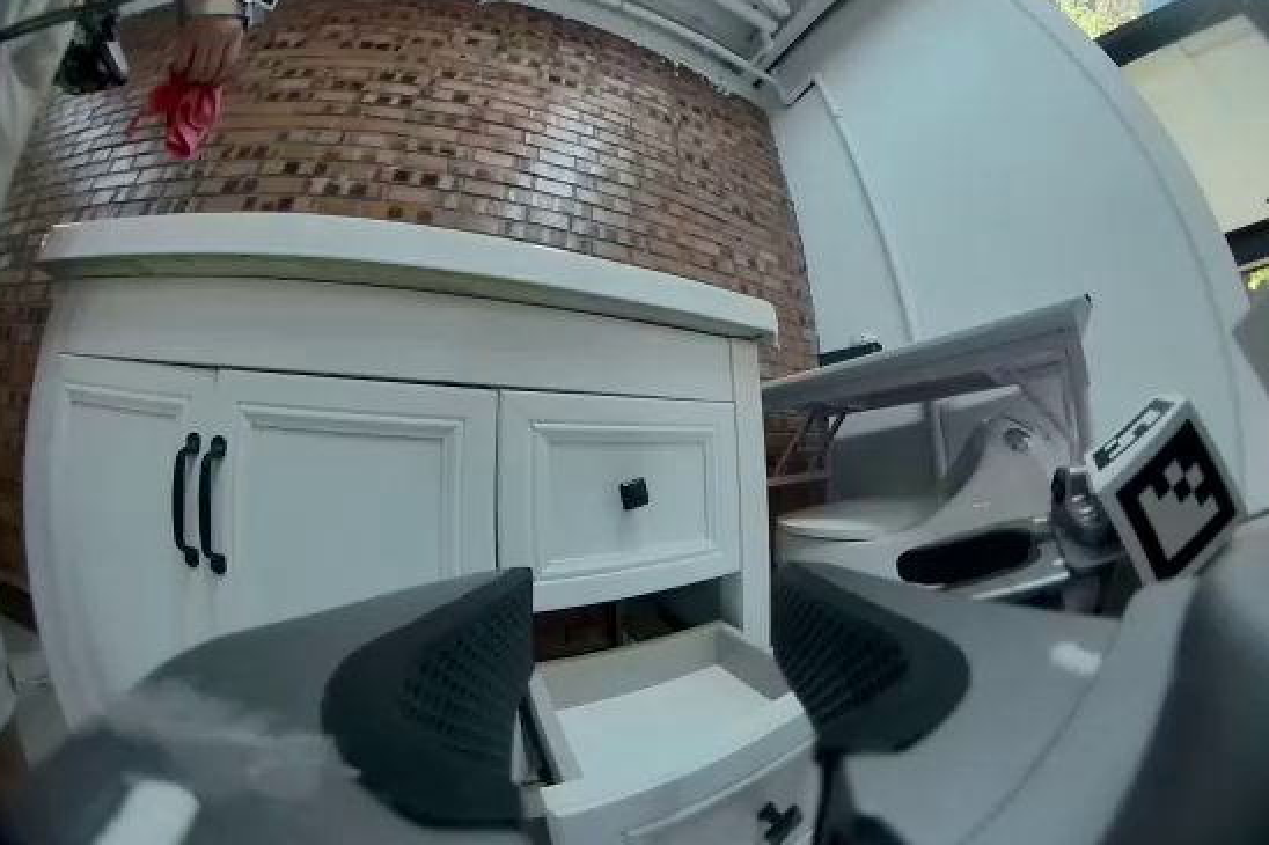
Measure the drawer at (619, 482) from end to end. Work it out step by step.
Physical span: about 21.4 cm
Opposite edges: (619, 399), (619, 598)
Span in pixels = 598 - 399 = 199 px
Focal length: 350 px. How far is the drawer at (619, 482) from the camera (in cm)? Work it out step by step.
Distance = focal length * physical span / span in pixels = 350 * 21.4 / 199 = 37.6 cm
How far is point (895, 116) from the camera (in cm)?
90.6
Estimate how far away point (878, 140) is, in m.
0.969
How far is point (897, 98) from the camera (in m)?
0.885
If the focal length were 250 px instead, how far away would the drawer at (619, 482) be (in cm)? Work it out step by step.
Distance = focal length * physical span / span in pixels = 250 * 21.4 / 199 = 26.9 cm
